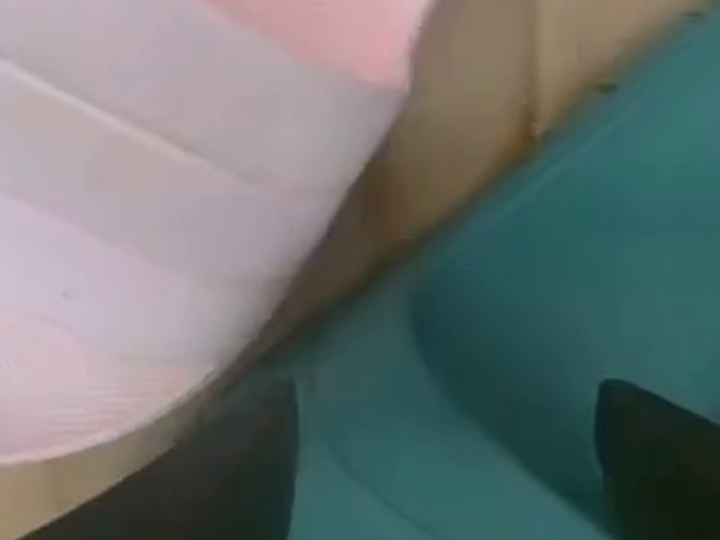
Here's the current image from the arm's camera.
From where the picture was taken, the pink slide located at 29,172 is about 11.2 cm away.
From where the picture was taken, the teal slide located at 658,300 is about 17.4 cm away.
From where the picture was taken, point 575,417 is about 18.2 cm away.
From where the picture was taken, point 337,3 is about 13.5 cm away.
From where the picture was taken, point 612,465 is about 9.9 cm away.
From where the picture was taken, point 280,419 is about 9.0 cm away.
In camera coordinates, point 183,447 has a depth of 8.1 cm.
